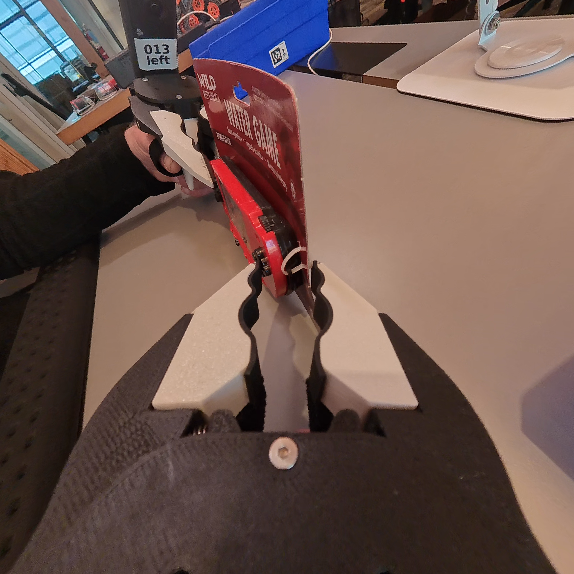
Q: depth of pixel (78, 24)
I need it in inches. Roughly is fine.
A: 146 inches
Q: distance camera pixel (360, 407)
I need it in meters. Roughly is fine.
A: 0.06 meters
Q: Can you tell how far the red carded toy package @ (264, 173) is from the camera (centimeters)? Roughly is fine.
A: 15 centimeters
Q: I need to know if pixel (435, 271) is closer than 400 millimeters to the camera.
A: yep
